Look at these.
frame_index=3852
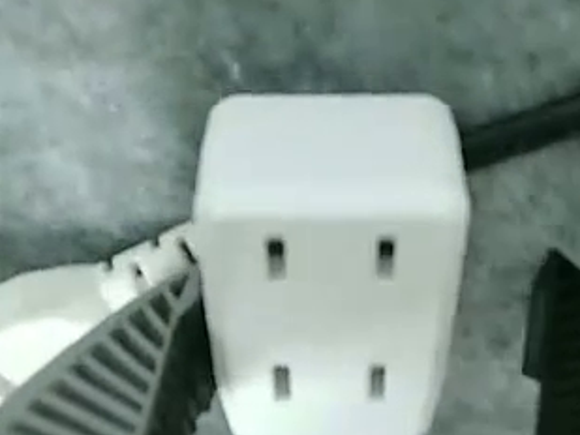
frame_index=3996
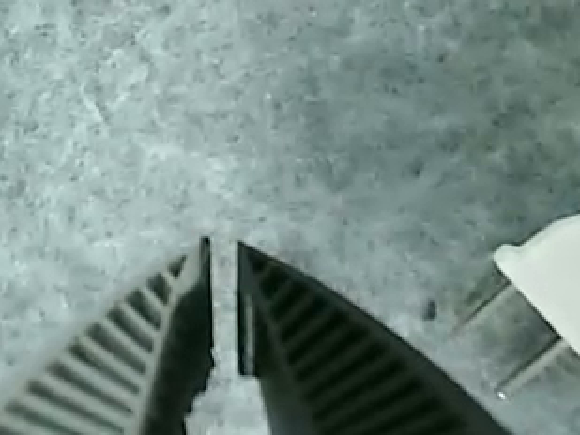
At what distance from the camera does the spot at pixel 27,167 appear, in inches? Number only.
6.2

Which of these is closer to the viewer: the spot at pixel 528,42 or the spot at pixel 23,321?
spot at pixel 528,42

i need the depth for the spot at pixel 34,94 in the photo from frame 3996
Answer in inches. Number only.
6.1

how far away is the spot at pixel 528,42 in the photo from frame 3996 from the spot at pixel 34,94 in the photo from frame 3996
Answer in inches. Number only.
3.5

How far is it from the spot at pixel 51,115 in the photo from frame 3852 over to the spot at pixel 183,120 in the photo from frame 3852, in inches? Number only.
0.7

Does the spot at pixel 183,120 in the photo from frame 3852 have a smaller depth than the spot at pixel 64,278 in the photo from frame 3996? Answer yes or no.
yes

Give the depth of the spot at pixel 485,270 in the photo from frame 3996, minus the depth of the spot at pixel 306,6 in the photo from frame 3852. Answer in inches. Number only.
2.1

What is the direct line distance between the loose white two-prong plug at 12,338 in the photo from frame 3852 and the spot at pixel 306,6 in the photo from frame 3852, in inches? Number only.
2.4

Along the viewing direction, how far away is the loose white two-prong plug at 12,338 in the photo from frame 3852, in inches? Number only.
4.7

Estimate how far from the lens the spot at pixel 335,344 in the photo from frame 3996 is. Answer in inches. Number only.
4.1

